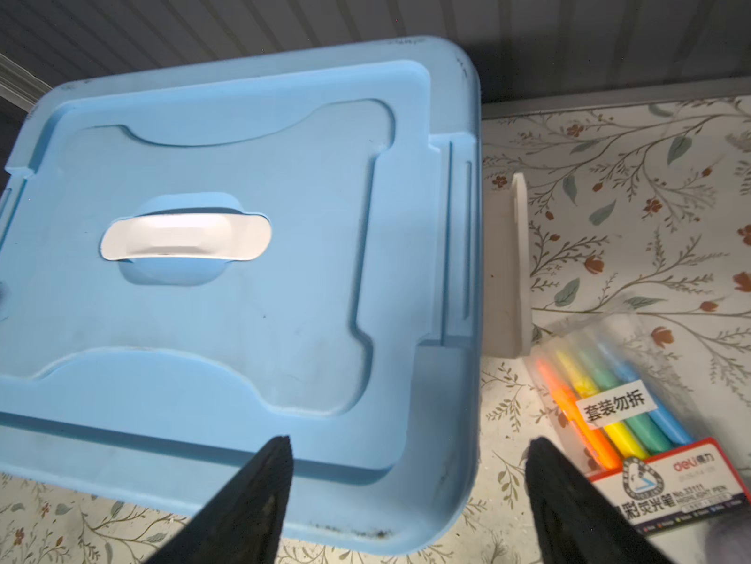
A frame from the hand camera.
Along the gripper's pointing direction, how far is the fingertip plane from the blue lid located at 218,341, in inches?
About 2.4 in
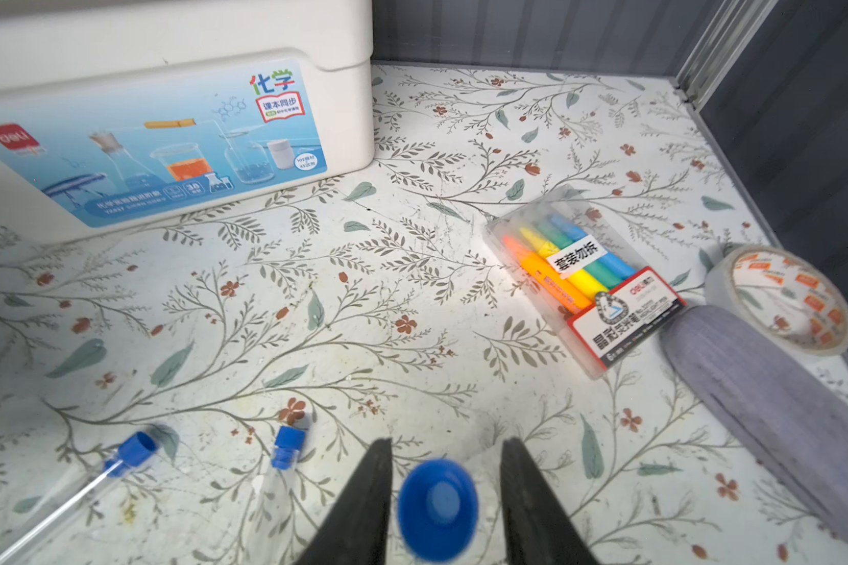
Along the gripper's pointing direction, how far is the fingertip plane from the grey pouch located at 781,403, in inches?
About 3.3 in
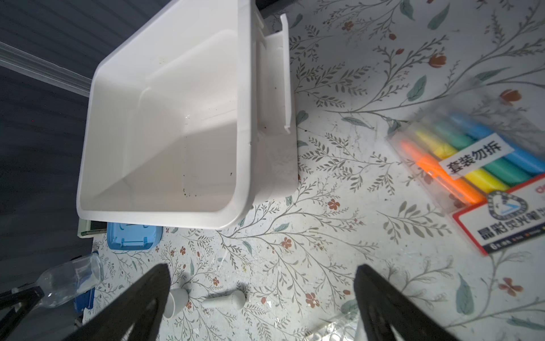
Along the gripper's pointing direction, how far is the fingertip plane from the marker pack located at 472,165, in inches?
About 4.0 in
